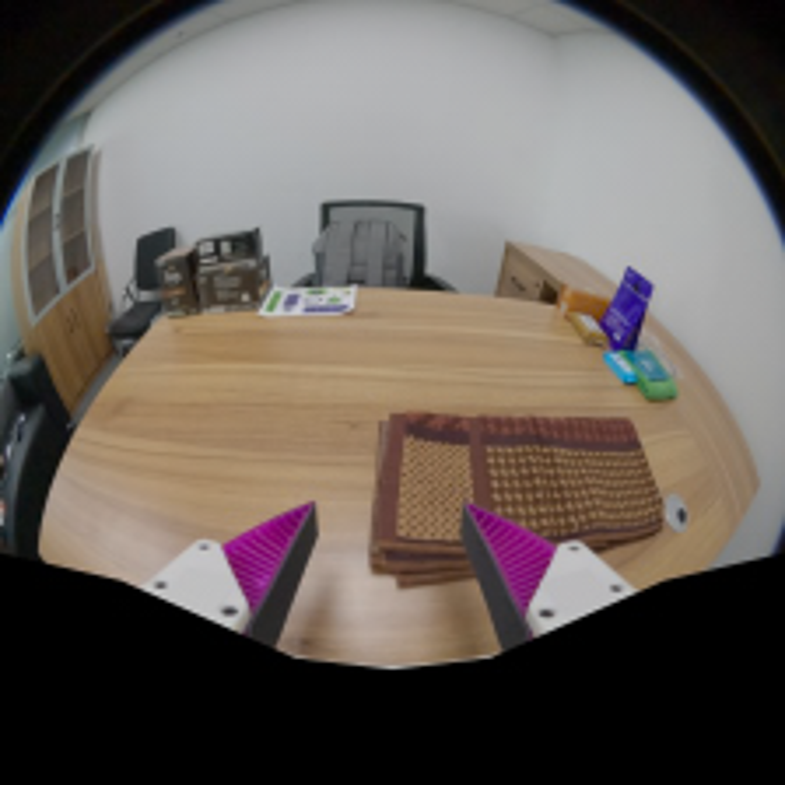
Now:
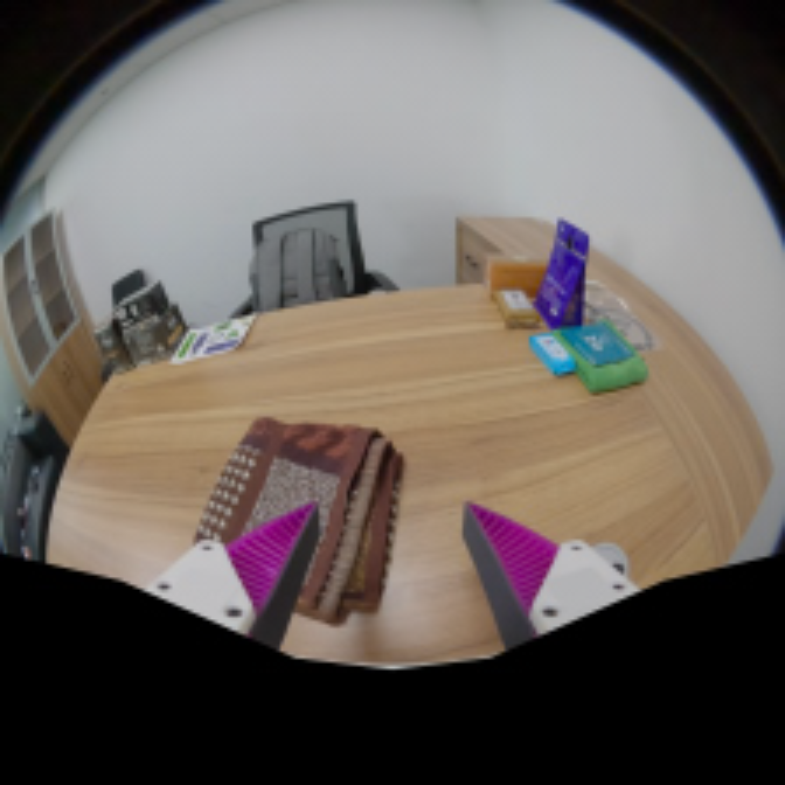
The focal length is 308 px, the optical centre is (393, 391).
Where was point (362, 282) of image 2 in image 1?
[419, 282]
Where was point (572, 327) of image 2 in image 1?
[629, 351]
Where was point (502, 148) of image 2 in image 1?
[550, 184]
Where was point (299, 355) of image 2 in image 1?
[424, 332]
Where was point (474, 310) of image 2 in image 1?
[556, 324]
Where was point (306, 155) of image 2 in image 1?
[372, 151]
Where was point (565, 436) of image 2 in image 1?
[639, 425]
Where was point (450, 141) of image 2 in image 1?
[506, 169]
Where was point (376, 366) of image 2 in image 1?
[500, 353]
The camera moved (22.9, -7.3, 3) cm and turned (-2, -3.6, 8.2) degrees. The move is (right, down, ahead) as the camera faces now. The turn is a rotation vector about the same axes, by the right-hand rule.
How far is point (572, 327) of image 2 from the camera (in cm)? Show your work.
In image 1: (629, 351)
Lens distortion: too large to triangulate
Depth ~ 45.4 cm
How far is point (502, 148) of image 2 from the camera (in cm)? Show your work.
In image 1: (550, 184)
Lens distortion: too large to triangulate
Depth ~ 120.2 cm
